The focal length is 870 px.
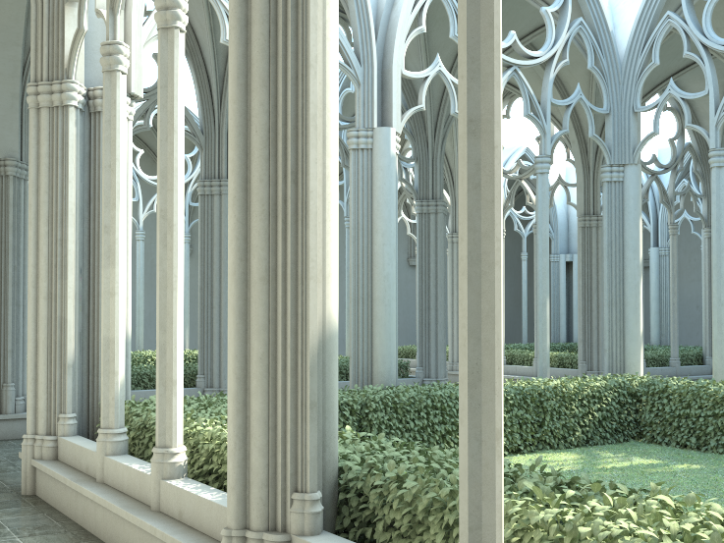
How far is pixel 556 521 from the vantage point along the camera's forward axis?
13.3ft

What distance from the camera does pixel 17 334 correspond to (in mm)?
12610

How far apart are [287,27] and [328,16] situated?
36 cm

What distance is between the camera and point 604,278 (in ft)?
43.6

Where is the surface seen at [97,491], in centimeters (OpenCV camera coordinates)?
(-209, 174, 678)

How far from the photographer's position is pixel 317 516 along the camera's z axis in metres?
4.52

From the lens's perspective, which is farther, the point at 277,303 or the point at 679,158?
the point at 679,158

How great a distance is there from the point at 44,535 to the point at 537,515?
464cm

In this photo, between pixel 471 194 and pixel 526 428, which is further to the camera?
pixel 526 428

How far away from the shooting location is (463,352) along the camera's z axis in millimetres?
3454

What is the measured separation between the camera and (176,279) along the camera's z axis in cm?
620

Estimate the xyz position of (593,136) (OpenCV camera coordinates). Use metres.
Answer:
(3.44, -2.00, 13.14)

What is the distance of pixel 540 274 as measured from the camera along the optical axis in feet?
41.0

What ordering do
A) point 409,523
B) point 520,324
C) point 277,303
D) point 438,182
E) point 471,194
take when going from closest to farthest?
point 471,194 → point 409,523 → point 277,303 → point 438,182 → point 520,324

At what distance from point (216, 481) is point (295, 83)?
3.12m

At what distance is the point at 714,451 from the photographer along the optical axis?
10779 mm

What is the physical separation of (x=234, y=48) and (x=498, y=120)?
1892 mm

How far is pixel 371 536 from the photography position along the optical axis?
473cm

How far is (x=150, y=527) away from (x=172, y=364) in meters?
1.14

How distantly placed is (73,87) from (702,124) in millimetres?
17787

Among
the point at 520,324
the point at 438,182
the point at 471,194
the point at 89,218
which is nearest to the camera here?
the point at 471,194

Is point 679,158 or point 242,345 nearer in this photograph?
point 242,345

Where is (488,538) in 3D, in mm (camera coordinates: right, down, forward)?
(495, 1044, 3384)
